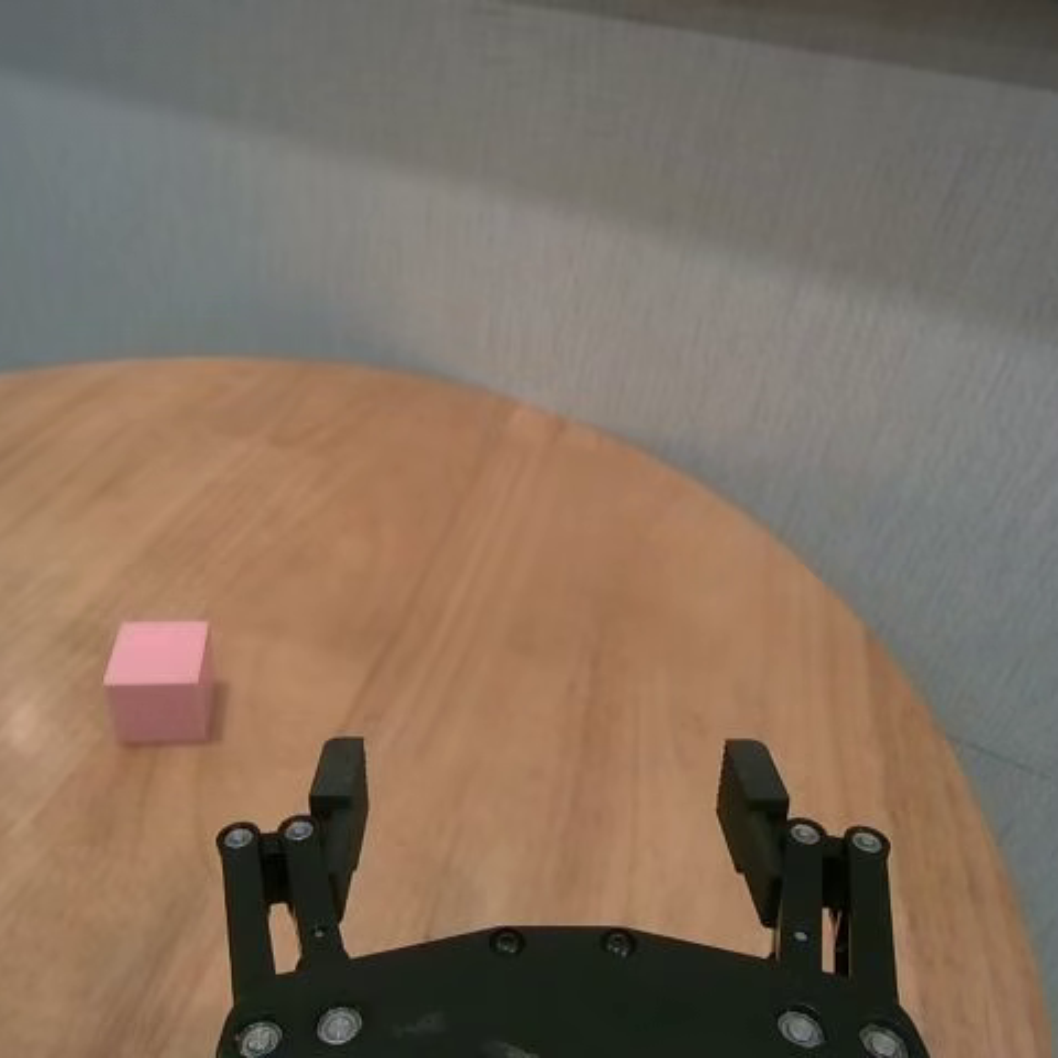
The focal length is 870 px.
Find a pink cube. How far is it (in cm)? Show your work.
Location: (159, 682)
Opposite edges: (157, 621), (161, 742)
Size in the image = √((161 − 157)² + (742 − 621)²) = 121 px
Real size ≈ 4.1 cm
Distance from the camera = focal length × real size / size in the image = 870 × 4.1 / 121 = 29.5 cm
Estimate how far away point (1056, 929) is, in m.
0.516
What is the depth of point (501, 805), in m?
0.292
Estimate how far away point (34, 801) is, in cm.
27.7
